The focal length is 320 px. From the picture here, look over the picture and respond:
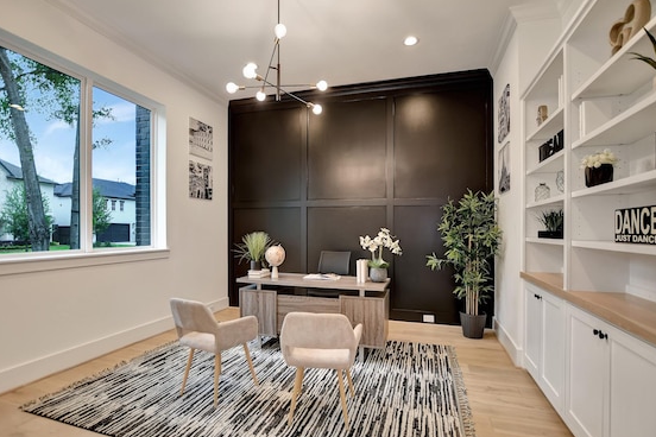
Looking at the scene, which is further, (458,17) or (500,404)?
(458,17)

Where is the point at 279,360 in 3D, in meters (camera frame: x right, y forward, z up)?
(-0.47, 3.06, -1.39)

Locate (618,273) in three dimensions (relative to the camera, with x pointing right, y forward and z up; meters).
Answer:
(1.79, 1.97, -0.34)

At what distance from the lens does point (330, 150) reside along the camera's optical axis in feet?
15.7

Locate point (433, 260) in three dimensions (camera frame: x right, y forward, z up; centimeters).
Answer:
(127, 387, -52)

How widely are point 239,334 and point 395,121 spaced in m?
3.50

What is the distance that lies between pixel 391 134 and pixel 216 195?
2.80 metres

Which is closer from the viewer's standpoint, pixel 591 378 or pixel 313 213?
pixel 591 378

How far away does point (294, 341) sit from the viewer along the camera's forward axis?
2008 mm

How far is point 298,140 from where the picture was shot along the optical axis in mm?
4937

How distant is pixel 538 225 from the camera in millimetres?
2878

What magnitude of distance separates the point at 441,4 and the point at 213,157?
3534 millimetres

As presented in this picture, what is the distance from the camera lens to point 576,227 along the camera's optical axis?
2037mm

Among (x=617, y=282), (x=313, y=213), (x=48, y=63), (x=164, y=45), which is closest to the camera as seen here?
(x=617, y=282)

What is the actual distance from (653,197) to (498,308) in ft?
7.61

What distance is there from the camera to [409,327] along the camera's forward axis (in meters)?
4.12

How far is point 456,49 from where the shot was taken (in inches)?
146

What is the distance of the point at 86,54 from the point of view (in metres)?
3.14

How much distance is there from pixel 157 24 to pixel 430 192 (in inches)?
144

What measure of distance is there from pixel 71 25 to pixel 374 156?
3545 millimetres

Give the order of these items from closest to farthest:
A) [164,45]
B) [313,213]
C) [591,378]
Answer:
[591,378], [164,45], [313,213]

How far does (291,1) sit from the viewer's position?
291cm

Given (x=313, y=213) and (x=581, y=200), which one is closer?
(x=581, y=200)
